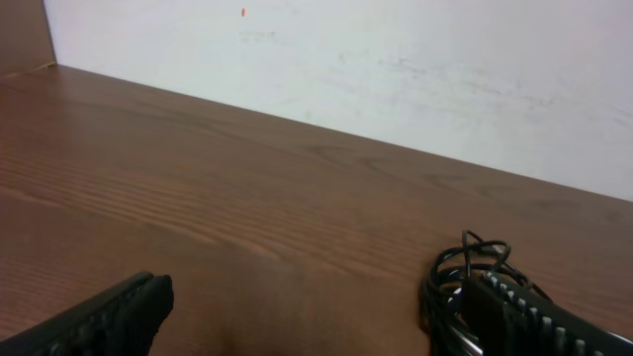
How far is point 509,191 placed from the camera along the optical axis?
551 millimetres

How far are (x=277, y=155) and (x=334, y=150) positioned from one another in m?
0.11

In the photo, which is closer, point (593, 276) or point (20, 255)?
point (20, 255)

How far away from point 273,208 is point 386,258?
14.2 cm

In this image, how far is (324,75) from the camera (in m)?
0.57

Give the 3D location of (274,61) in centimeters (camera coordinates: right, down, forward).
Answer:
(-7.8, -20.6, 56.5)

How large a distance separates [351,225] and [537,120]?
417mm

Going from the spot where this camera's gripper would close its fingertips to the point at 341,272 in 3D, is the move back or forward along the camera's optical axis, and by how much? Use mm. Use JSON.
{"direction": "forward", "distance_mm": 225}

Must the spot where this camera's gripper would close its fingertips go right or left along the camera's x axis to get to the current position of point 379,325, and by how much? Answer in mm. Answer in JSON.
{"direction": "right", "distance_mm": 53}

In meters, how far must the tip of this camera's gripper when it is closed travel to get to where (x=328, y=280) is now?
0.22

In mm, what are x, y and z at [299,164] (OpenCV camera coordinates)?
(-30, -21, 482)

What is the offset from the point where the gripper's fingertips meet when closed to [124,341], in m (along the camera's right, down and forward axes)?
(-0.043, 0.003, -0.024)

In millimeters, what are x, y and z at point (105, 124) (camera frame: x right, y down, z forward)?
(-311, -79, 463)

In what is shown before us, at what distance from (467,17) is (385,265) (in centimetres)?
41.1

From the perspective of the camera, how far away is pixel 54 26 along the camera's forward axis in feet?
1.91

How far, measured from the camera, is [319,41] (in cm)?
53.9

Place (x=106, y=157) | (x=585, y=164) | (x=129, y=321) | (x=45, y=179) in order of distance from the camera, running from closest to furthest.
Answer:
(x=129, y=321) < (x=45, y=179) < (x=106, y=157) < (x=585, y=164)

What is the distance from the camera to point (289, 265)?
12.37 inches

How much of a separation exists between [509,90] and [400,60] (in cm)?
19.4

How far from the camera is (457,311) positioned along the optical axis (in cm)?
27.3

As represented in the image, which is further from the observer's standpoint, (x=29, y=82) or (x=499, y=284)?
(x=29, y=82)

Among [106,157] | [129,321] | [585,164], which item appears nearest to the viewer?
[129,321]

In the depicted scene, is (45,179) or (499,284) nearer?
(499,284)

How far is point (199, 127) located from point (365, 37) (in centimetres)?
30.9

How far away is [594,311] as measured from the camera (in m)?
0.35

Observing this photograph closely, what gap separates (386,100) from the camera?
575 mm

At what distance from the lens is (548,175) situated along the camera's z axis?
0.61m
